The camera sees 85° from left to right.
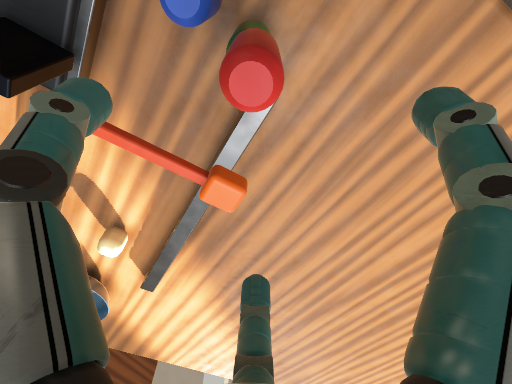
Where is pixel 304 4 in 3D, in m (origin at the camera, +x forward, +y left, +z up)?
(0.373, -0.064, 0.249)

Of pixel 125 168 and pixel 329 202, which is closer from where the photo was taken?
pixel 125 168

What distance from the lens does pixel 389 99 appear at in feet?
1.461

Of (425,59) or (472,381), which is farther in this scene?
(425,59)

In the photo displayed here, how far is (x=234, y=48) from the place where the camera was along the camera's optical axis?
22.4cm

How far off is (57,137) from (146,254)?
65.7 cm

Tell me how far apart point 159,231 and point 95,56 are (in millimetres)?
361

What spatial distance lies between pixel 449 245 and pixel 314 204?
52.0cm

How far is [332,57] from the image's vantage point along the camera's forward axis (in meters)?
0.411

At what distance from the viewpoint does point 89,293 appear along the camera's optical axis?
5.8 centimetres

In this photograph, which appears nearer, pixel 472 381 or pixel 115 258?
pixel 472 381

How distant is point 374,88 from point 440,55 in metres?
0.095

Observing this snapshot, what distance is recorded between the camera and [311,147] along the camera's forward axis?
49.9cm

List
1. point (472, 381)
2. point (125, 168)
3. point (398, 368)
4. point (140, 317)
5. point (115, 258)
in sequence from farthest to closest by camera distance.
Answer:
point (398, 368)
point (140, 317)
point (115, 258)
point (125, 168)
point (472, 381)

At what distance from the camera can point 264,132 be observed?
19.03 inches

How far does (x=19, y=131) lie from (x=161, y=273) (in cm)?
64.8

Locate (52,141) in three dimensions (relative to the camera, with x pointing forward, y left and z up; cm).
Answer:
(7.6, 5.5, 1.4)

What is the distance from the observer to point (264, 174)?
53.5 cm

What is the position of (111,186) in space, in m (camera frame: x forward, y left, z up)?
(0.559, 0.288, 0.011)

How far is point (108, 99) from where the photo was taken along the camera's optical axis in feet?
0.358

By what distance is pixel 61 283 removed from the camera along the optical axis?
53mm

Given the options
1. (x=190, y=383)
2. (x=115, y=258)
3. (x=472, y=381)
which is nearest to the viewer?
(x=472, y=381)

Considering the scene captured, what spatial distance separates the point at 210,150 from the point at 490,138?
45.8 centimetres
